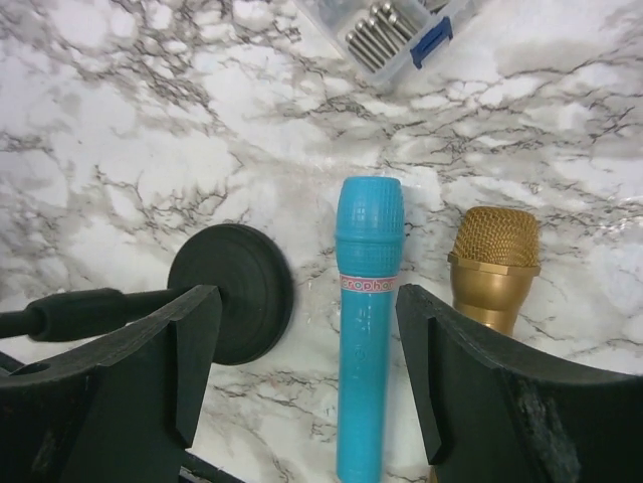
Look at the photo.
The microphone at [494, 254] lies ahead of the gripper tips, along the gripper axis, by 5 centimeters.
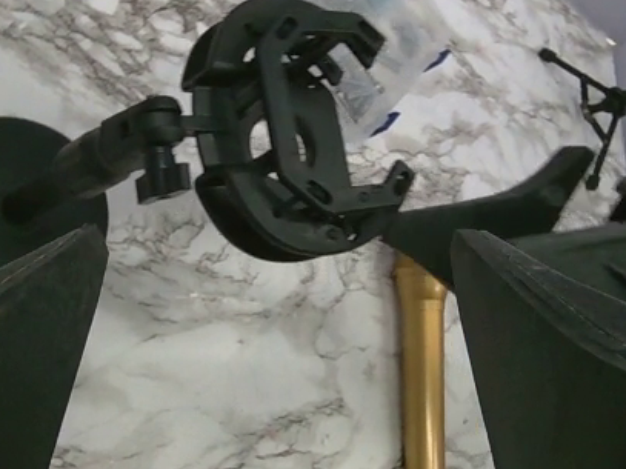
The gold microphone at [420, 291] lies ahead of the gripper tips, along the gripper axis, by 16 centimeters.
